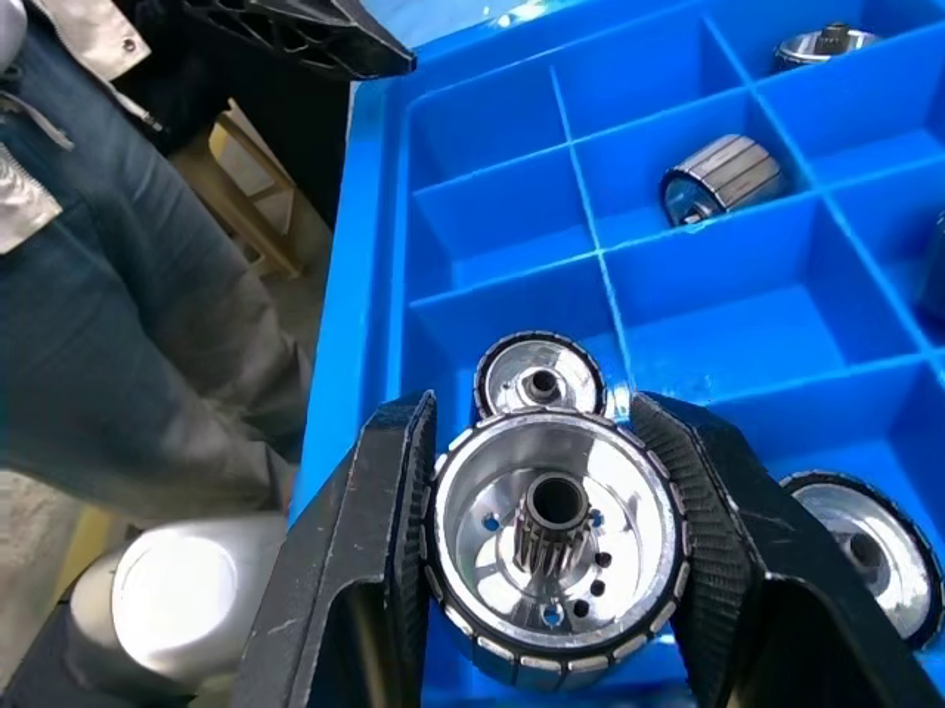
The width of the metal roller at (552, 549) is 0.033 m.
